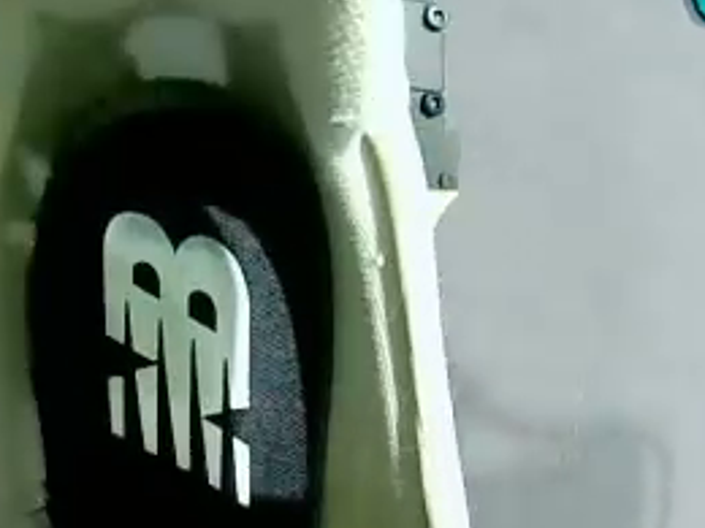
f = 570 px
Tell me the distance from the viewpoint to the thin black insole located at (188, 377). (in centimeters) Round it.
11 cm

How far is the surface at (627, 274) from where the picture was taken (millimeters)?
203 mm

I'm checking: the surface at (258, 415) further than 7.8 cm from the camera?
yes

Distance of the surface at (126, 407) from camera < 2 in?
no

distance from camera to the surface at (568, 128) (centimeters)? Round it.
20 cm

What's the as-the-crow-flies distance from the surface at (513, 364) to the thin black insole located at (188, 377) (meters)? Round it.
0.11 m

